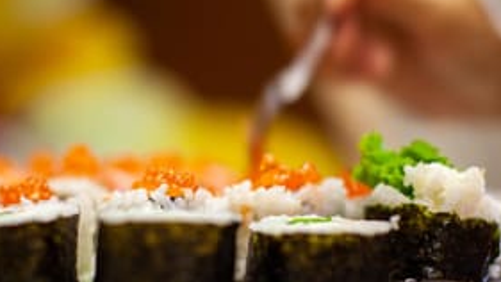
- camera-to-metal fork distance (centimetres): 87.2
- depth at the maki roll @ (318,254) (centimetres): 53.8
- the piece of sushi @ (164,247) camera depth (centimetres): 53.0
- the green garnish @ (393,161) to the piece of sushi @ (164,247) dist (centimetres): 11.9
